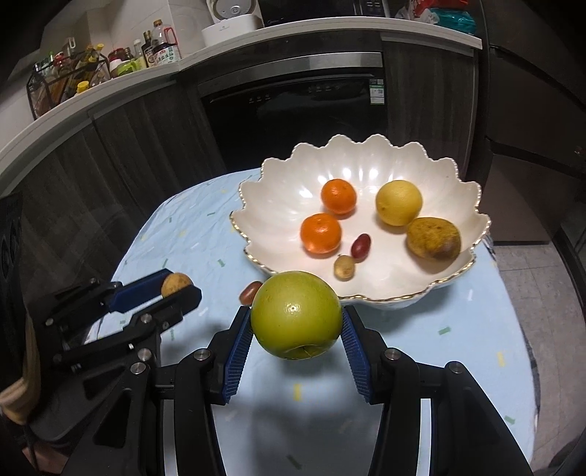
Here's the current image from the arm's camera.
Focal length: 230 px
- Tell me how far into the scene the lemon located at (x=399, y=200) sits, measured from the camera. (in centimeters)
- Approximately 22.1 centimeters
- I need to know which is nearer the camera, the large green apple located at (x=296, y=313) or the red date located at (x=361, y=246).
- The large green apple
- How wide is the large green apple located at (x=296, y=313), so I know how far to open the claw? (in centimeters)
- Approximately 4.4 centimeters
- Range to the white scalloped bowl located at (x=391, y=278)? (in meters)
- Approximately 0.210 meters
